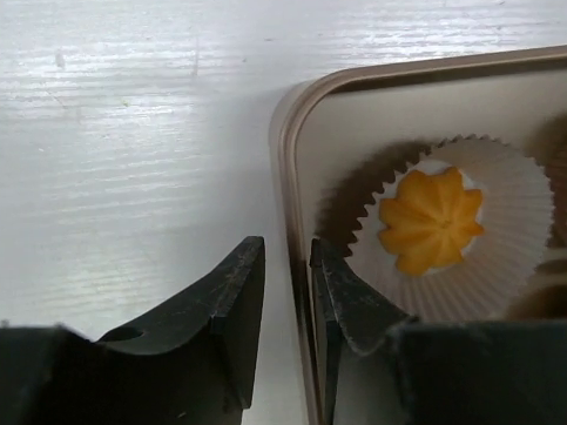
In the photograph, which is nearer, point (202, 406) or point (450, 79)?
point (202, 406)

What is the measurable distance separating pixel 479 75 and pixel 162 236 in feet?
0.448

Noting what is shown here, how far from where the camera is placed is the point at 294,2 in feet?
0.531

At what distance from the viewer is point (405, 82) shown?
0.170 m

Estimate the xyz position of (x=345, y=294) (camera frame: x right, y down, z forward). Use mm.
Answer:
(13, 17, 94)

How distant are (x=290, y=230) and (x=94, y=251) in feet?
0.247

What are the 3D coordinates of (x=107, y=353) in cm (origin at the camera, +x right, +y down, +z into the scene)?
(-1.5, 1.2, 4.1)

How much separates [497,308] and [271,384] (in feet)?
0.316

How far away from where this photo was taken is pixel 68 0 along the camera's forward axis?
156 millimetres

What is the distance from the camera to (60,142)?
6.57 inches

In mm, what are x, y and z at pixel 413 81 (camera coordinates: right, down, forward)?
(49, -50, 170)

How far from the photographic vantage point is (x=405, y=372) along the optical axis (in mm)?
32

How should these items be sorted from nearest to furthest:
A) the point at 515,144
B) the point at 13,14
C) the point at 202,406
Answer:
the point at 202,406, the point at 13,14, the point at 515,144

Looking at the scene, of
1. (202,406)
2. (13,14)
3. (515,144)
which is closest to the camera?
(202,406)

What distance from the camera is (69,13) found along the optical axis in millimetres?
157

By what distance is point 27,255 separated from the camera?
175 millimetres

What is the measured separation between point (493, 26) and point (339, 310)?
0.141 metres

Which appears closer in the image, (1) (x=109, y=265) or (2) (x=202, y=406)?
(2) (x=202, y=406)

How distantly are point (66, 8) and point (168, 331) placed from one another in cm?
13.3

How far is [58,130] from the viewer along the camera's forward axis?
0.544 ft

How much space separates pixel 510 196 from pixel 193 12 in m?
0.135

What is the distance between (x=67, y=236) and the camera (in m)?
0.175

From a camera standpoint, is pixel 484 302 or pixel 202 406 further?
pixel 484 302
